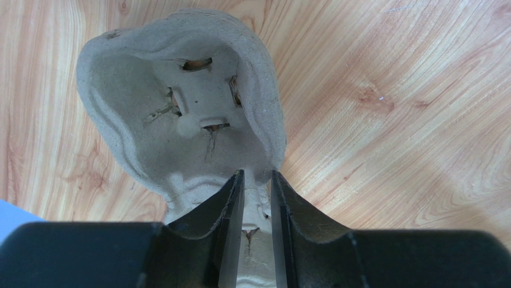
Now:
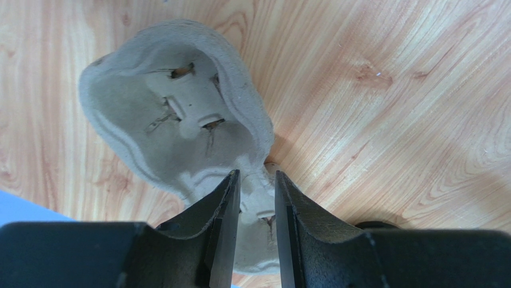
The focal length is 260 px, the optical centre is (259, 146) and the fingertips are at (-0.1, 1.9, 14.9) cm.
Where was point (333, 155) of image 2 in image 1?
[326, 174]
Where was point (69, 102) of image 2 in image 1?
[47, 88]
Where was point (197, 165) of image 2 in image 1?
[192, 169]
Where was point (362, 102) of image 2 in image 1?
[361, 124]
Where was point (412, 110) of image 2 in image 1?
[409, 138]
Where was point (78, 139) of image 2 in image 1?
[52, 129]
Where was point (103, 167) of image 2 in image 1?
[78, 162]
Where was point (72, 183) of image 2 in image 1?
[39, 175]
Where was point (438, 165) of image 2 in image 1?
[427, 194]
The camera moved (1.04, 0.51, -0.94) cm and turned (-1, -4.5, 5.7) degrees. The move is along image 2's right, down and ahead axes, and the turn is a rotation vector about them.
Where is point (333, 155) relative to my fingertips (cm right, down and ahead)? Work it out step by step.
Match in image 1: (326, 174)
Lens distortion: small
With the camera's turn undone = (326, 174) rotated by (1, 4.5, -5.7) degrees = (350, 162)
Shift in x = 350 - 333 = 17 px
Pixels from centre = 350 - 259 = 91 px
Depth = (focal length * move right - pixels from centre * move ahead) / shift = (260 * 1.04 - 91 * (-0.94)) / 17 = (270.4 - (-85.54)) / 17 = 355.94 / 17 = 20.9 cm
Right of the camera = (x - centre x) * depth / focal length = (333 - 259) * 20.9 / 260 = 5.9 cm
Down from the camera = (y - centre y) * depth / focal length = (155 - 146) * 20.9 / 260 = 0.7 cm
Offset = (right, down, depth) - fingertips = (5.9, 0.7, 20.9) - (-0.1, 1.9, 14.9) = (6.0, -1.2, 6.0) cm
Between the fingers? no
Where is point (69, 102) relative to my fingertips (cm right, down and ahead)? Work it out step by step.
Match in image 1: (47, 88)
Lens distortion: small
With the camera's turn undone = (47, 88) rotated by (1, 4.5, -5.7) degrees = (74, 106)
Shift in x = 74 - 69 = 5 px, too small to triangulate
Depth by eye: about 22.5 cm
Right of the camera: about -16.6 cm
Down from the camera: about -3.8 cm
Offset = (right, down, depth) - fingertips = (-16.6, -3.8, 22.5) - (-0.1, 1.9, 14.9) = (-16.5, -5.7, 7.6) cm
Between the fingers? no
